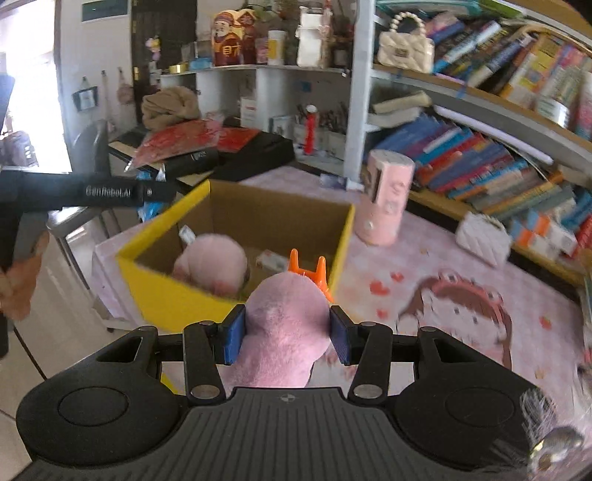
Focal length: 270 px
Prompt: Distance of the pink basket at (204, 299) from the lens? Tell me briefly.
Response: I can't find the pink basket in this picture.

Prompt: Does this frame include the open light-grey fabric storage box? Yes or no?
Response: No

Prompt: Find a pink cylindrical container. Give the pixel, then the depth in mm.
Response: (387, 196), 435 mm

Prompt: Estimate the distance from the camera to the small white quilted purse at (483, 239). Tell me briefly.
Response: Roughly 442 mm.

Prompt: Find a small white packet. Give the pixel, then the depth in mm.
Response: (272, 259), 428 mm

